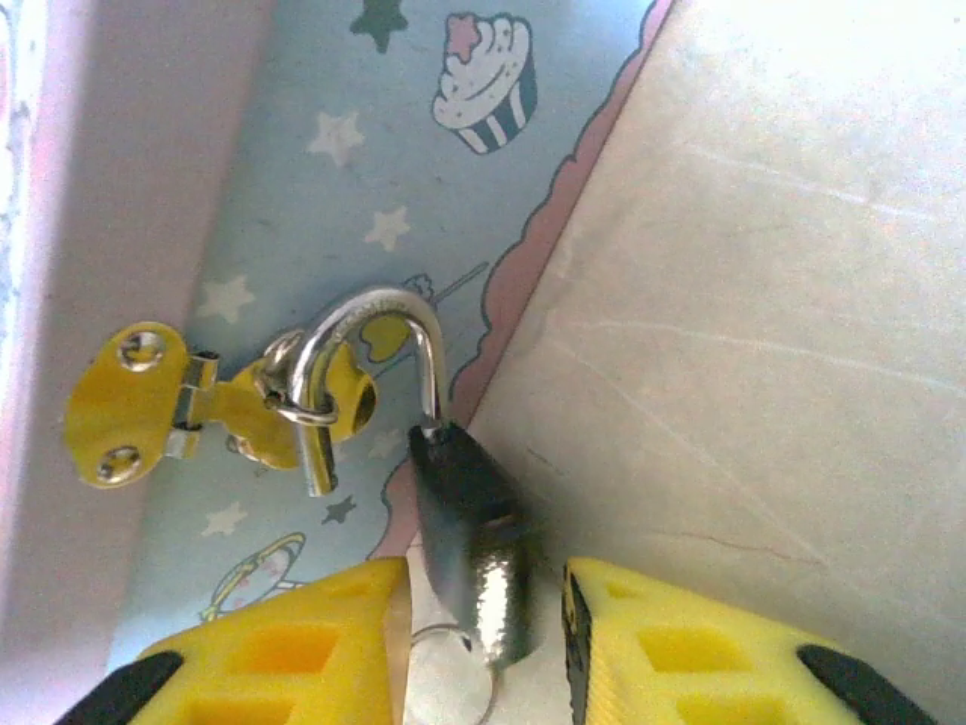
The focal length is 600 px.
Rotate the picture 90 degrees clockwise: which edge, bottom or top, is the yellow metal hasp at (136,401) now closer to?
Top

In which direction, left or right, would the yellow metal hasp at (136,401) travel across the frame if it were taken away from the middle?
Left

